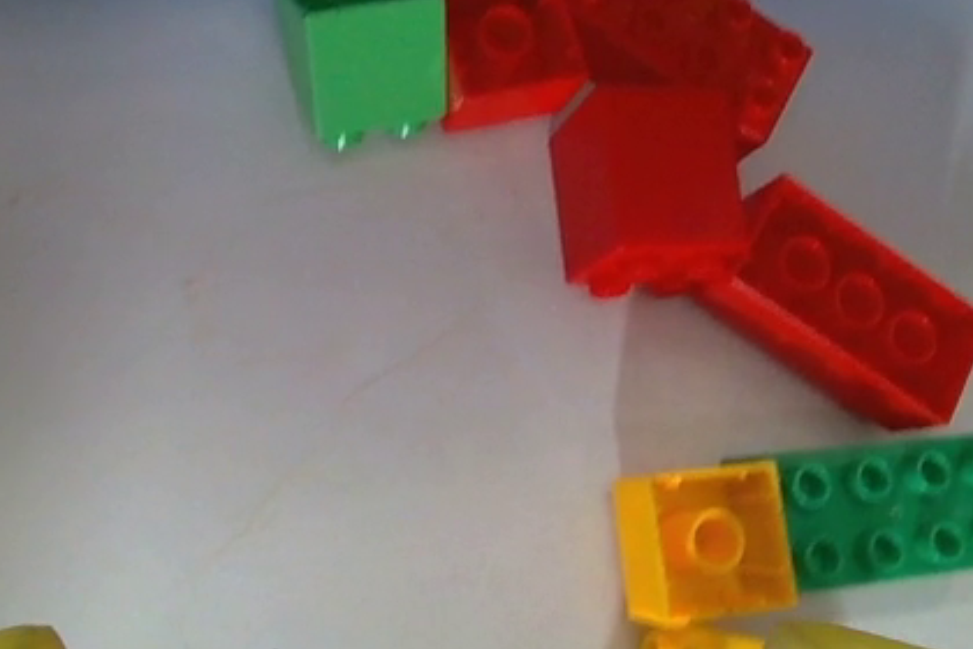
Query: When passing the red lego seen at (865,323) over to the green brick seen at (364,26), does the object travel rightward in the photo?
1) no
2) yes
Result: 1) no
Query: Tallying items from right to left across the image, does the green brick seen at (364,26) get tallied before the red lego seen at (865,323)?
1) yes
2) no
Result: 2) no
